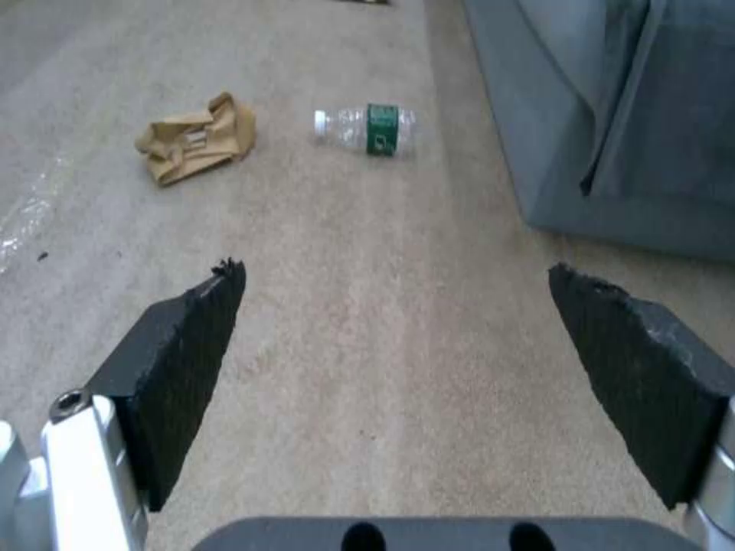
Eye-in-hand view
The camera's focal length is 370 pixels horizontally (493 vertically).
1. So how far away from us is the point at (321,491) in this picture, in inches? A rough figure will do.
Approximately 14 inches.
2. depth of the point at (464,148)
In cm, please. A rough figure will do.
Close to 70 centimeters.
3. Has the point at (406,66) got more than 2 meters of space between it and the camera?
nope
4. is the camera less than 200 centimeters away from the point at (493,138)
yep
